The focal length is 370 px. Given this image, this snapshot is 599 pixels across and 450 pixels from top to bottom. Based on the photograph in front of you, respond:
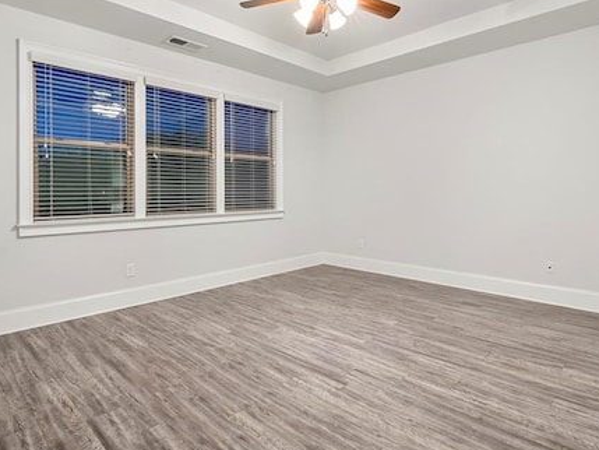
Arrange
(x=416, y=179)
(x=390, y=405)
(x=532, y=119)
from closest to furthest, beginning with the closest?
(x=390, y=405) → (x=532, y=119) → (x=416, y=179)

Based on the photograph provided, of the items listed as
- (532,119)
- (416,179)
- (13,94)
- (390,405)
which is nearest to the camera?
(390,405)

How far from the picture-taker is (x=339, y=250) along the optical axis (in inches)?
229

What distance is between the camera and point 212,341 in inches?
116

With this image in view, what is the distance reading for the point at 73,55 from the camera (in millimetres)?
3381

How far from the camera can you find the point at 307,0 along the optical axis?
8.81 ft

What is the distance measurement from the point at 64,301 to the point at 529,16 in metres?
4.95

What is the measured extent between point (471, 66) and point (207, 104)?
3.18 m

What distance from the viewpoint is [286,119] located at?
5389 millimetres

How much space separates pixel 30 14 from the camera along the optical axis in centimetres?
314

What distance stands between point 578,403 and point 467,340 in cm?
89

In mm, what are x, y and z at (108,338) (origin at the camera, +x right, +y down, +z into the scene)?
(-1510, 885, 3039)

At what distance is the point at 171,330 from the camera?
3.21 metres

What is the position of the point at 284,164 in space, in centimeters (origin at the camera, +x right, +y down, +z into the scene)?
(-22, -91, 539)

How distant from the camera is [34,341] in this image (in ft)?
9.84

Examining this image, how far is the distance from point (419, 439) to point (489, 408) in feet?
1.64

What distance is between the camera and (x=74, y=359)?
267 cm

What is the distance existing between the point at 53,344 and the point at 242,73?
3593mm

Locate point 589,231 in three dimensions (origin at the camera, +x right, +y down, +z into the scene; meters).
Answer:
(2.80, 0.05, 3.55)

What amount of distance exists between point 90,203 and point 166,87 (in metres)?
1.50

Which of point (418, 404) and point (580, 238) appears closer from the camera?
point (418, 404)

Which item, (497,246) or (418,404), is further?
(497,246)

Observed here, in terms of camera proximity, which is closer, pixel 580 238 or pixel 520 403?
pixel 520 403
